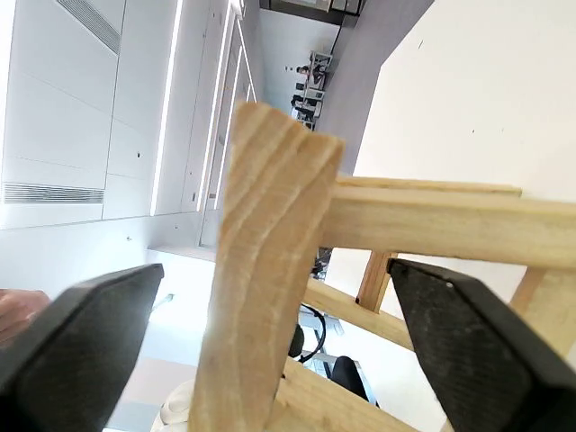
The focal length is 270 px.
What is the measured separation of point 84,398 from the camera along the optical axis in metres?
0.07

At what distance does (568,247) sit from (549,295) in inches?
0.81

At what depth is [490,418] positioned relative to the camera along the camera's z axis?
0.06 metres

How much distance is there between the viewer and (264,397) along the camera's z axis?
76 mm

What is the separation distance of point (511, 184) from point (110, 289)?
355 mm

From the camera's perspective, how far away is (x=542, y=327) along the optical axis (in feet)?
0.29

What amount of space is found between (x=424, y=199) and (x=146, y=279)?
0.290ft

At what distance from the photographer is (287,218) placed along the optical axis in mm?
70

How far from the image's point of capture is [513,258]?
0.08m

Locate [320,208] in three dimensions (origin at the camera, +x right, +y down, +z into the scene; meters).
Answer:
(0.010, -0.008, 0.069)

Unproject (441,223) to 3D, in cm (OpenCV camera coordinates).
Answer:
(4.4, -0.4, 7.5)

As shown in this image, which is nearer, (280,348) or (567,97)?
(280,348)

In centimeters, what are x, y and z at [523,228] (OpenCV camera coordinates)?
(6.9, -0.3, 7.8)

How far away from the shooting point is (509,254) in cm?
7.8

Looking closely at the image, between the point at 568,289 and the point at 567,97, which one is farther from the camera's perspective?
the point at 567,97

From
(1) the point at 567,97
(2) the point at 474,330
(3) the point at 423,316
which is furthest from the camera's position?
(1) the point at 567,97

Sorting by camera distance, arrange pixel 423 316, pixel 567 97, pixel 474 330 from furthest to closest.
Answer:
pixel 567 97, pixel 423 316, pixel 474 330

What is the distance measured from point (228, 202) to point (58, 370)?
53 mm

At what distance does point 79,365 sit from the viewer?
6.3 cm

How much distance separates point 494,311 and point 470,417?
0.03m

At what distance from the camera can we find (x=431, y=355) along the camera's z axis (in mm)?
78

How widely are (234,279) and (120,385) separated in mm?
49
